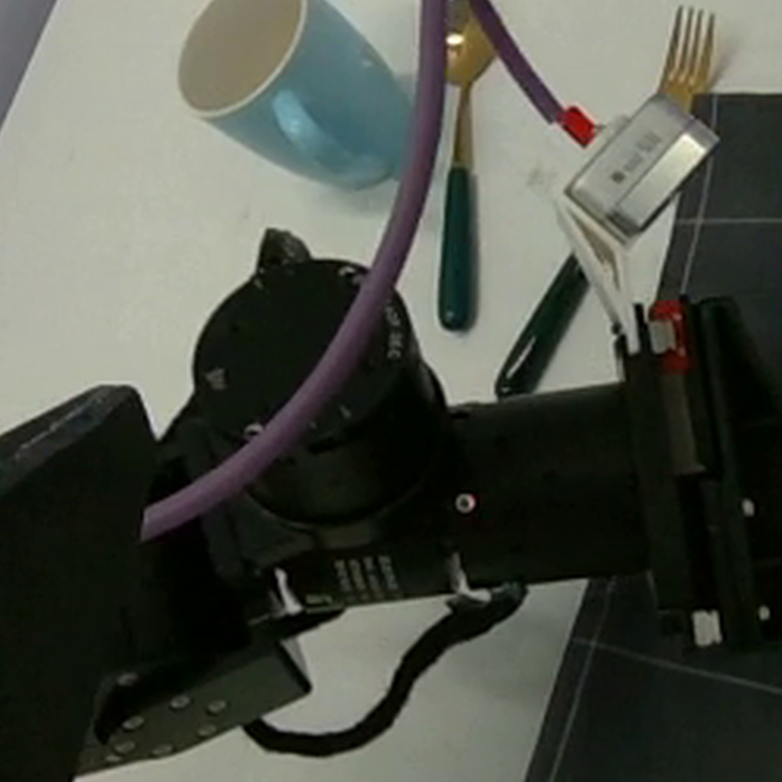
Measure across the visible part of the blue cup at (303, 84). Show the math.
Physical size ≈ 7.2 cm
Opposite edges: (259, 151), (346, 21)
Apparent size = sqrt((346 - 259)^2 + (151 - 21)^2) = 156 px
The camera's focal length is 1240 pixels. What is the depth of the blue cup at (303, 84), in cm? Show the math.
Depth = focal length * physical size / apparent size = 1240 * 7.2 / 156 = 57.2 cm
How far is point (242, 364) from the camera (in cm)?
30.4
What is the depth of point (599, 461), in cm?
34.5
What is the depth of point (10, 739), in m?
0.110
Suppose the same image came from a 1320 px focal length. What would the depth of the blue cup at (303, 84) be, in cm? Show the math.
Depth = focal length * physical size / apparent size = 1320 * 7.2 / 156 = 60.9 cm
